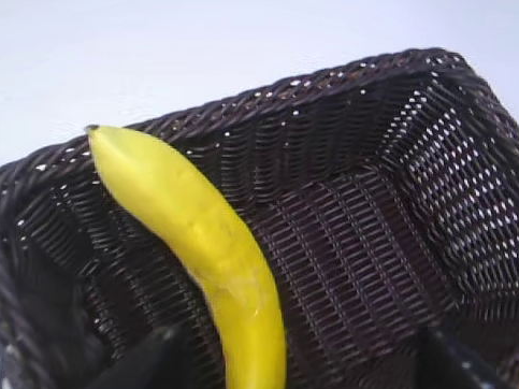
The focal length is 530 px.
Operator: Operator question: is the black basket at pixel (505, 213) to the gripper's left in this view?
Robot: no
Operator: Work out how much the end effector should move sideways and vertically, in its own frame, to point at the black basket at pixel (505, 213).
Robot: right 0.118 meters and down 0.027 meters
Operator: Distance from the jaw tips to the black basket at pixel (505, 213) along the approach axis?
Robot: ~0.184 meters
